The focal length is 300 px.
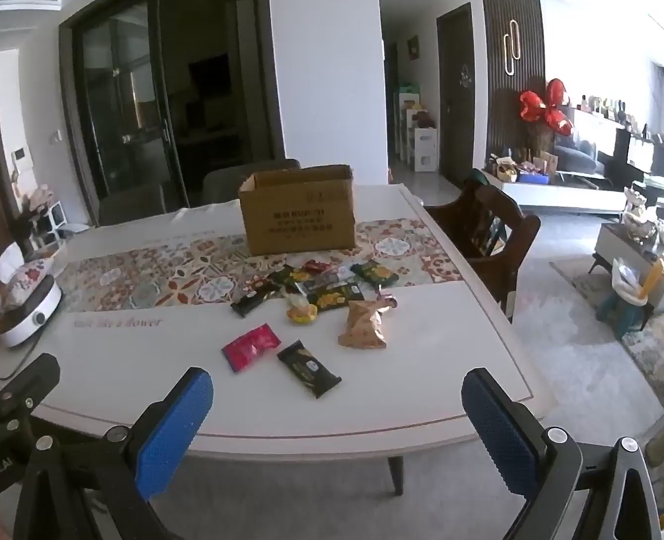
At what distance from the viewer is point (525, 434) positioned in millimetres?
61

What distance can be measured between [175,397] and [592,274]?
245.1 centimetres

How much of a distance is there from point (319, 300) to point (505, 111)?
8.900 feet

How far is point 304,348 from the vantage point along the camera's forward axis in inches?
16.03

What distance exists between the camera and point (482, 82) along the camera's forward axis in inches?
82.80

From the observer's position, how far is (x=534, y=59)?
180.1 cm

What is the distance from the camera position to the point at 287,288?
21.34 inches

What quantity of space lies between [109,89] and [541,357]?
3.014 m

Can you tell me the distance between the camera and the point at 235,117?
171.2cm

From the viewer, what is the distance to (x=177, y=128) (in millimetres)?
1667

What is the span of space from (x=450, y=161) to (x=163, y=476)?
12.436 ft

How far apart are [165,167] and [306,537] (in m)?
2.117

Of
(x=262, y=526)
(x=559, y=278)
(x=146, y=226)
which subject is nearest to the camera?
(x=262, y=526)

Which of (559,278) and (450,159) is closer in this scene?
(559,278)

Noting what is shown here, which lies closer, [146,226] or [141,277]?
[141,277]

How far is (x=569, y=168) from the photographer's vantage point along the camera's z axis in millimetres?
2300

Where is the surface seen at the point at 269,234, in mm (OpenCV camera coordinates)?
(-131, -74, 624)

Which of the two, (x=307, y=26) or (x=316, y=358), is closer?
(x=316, y=358)

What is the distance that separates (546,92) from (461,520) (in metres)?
3.214

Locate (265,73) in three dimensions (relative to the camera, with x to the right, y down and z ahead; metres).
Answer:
(-0.370, -1.079, 1.393)

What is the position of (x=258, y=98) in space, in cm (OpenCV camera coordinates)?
(-44.5, -102.8, 158.5)

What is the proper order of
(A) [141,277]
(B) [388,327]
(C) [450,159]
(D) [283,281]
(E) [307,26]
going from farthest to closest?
(C) [450,159] → (E) [307,26] → (A) [141,277] → (D) [283,281] → (B) [388,327]

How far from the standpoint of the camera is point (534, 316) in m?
1.379
